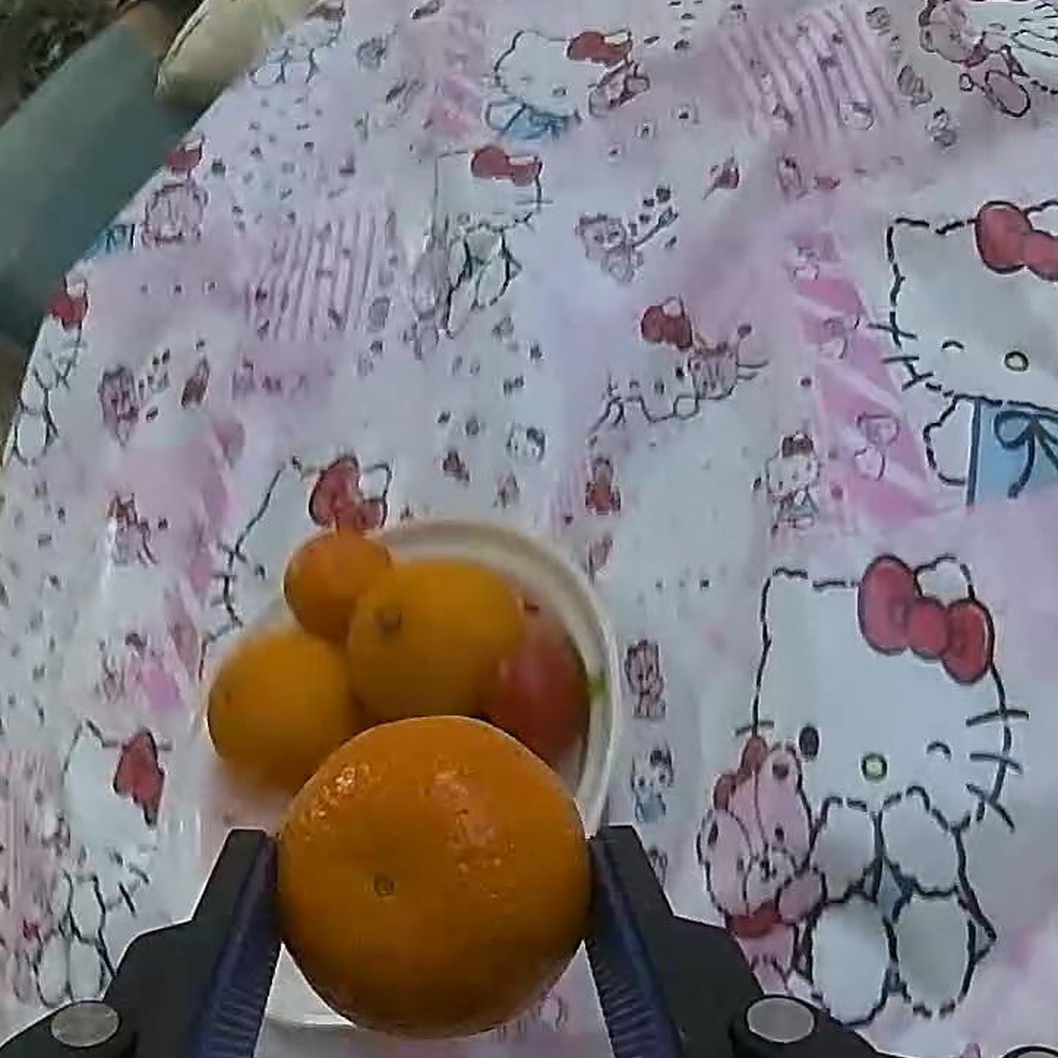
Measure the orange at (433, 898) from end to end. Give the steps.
True size ≈ 4.1 cm
Opposite edges: (433, 717), (433, 1035)
Size in pixels = 1035 - 717 = 318 px
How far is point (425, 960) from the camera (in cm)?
10.2
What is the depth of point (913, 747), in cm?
21.8
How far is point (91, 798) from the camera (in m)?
0.394
